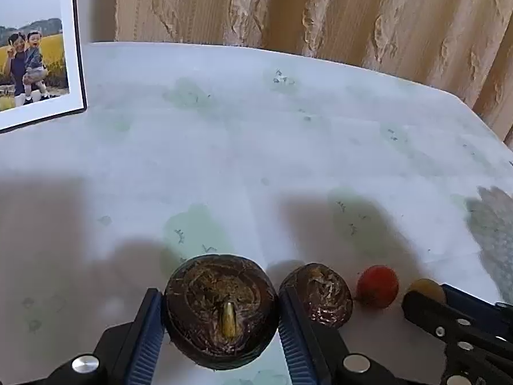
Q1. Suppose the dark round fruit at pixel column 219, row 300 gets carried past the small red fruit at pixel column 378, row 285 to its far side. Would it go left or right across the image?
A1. right

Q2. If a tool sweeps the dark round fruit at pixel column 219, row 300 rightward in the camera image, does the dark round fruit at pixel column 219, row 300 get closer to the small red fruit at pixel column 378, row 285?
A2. yes

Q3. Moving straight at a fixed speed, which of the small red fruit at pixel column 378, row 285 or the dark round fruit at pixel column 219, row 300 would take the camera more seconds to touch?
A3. the small red fruit

